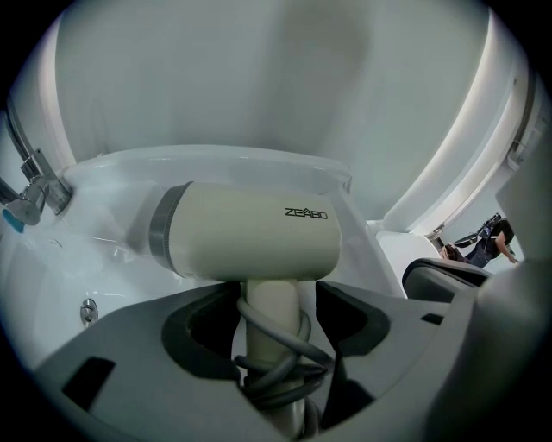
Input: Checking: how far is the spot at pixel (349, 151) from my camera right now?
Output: approximately 34.1 cm
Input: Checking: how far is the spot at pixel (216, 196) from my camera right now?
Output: approximately 6.4 cm
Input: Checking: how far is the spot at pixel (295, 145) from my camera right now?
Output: approximately 30.3 cm
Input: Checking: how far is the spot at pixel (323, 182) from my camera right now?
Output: approximately 19.2 cm
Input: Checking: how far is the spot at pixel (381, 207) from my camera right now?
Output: approximately 71.0 cm
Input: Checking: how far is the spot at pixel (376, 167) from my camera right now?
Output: approximately 41.2 cm
